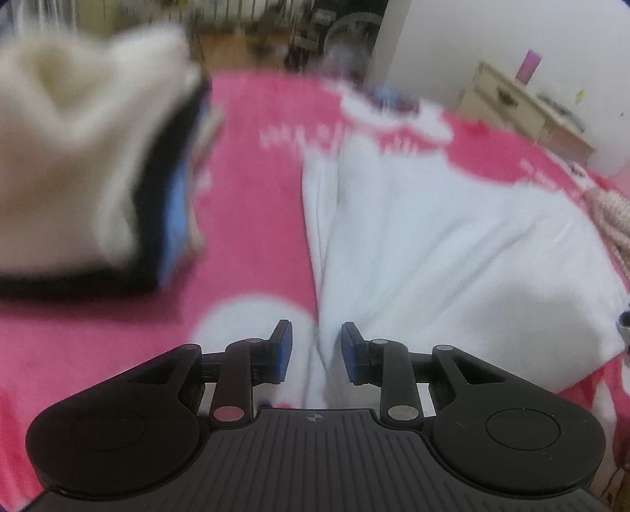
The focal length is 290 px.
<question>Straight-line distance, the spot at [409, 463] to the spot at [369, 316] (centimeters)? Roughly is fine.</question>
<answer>About 14 cm</answer>
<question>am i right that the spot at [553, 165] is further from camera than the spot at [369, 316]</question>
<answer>Yes</answer>
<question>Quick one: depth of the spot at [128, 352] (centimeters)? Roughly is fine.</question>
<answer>About 17 cm</answer>
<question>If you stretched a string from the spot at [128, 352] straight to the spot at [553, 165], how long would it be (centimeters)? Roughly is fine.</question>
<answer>About 85 cm</answer>
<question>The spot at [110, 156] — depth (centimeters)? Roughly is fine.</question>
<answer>About 13 cm</answer>
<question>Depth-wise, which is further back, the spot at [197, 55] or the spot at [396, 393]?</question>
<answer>The spot at [197, 55]</answer>
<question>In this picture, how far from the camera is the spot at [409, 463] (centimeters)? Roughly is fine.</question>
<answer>About 5 cm</answer>
